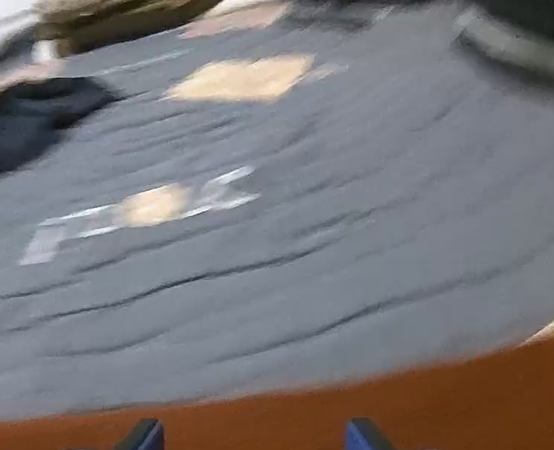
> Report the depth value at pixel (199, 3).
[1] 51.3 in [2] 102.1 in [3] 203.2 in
1
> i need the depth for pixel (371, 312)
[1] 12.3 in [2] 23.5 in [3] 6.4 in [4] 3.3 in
1
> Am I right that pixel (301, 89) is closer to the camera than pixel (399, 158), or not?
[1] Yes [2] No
2
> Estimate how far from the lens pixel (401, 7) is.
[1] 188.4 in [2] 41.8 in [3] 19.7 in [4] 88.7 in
2
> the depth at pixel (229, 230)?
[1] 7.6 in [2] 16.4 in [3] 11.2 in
2
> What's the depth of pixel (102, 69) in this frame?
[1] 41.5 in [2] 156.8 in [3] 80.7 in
1
